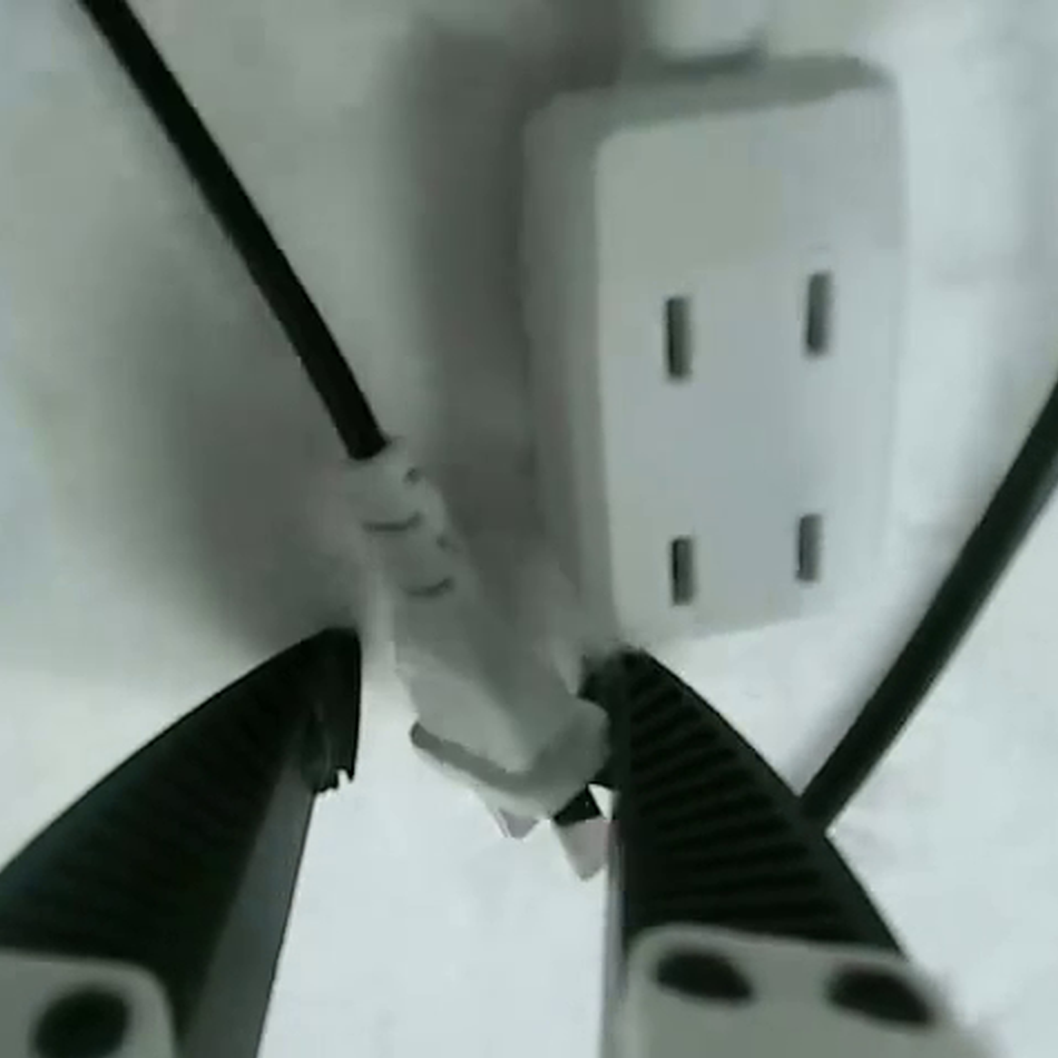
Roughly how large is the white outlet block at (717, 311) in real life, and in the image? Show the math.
Actual size ~ 5.8 cm
Edges: (706, 77), (732, 629)
Apparent size = sqrt((732 - 706)**2 + (629 - 77)**2) = 553 px
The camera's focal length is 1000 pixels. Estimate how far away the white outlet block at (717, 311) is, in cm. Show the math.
Depth = focal length * actual size / apparent size = 1000 * 5.8 / 553 = 10.5 cm
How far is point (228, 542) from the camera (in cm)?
11.6
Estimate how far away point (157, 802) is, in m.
0.097
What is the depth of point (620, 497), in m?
0.106
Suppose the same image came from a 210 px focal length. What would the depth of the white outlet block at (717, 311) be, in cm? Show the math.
Depth = focal length * actual size / apparent size = 210 * 5.8 / 553 = 2.2 cm
